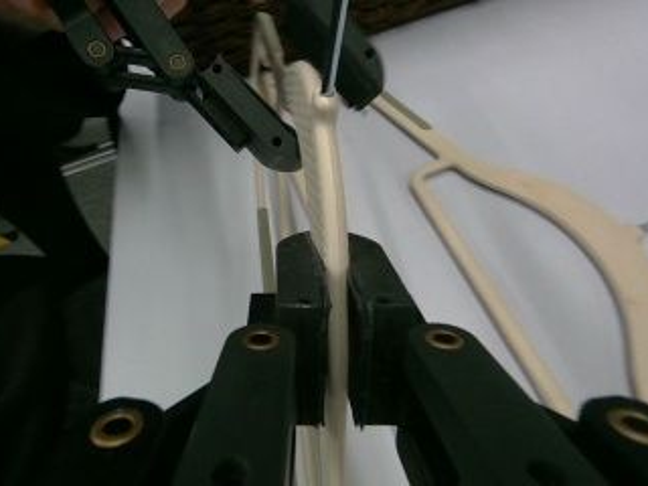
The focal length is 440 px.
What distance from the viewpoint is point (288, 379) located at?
0.06 meters

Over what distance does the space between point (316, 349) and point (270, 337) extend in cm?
1.1

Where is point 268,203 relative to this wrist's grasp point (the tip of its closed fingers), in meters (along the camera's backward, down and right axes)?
(-0.141, -0.029, -0.032)

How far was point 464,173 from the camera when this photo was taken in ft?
0.78

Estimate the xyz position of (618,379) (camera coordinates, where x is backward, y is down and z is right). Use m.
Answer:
(-0.175, 0.052, 0.111)

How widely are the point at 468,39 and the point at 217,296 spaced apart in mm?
237

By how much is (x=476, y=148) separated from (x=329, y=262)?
188 millimetres

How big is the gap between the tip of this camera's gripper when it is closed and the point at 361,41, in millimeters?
74

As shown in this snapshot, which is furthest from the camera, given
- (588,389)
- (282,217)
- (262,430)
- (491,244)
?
(282,217)

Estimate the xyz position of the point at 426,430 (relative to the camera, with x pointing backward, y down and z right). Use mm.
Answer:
(-66, 28, 15)

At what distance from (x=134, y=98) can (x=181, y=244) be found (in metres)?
0.17

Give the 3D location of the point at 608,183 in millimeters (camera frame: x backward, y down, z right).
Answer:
(-223, -29, 137)

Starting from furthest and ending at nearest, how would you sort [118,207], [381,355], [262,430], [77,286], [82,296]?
[77,286]
[82,296]
[118,207]
[381,355]
[262,430]

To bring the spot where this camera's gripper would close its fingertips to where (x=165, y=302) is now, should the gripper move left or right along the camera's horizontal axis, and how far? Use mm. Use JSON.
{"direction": "left", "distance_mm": 84}

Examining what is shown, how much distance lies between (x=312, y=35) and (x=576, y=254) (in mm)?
153

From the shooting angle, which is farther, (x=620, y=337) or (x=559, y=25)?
(x=559, y=25)

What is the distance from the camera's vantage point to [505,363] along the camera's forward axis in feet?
0.61

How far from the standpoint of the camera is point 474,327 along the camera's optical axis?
0.20 meters

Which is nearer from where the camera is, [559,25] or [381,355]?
[381,355]

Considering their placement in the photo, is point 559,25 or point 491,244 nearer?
point 491,244

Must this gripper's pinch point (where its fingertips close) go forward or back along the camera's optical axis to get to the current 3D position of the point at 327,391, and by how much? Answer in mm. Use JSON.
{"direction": "back", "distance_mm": 24}

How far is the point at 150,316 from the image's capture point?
225mm

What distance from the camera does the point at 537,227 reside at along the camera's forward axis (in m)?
0.22

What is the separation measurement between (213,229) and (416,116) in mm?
137

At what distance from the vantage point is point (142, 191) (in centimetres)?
28.0

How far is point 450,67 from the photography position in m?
0.29

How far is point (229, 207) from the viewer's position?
257mm
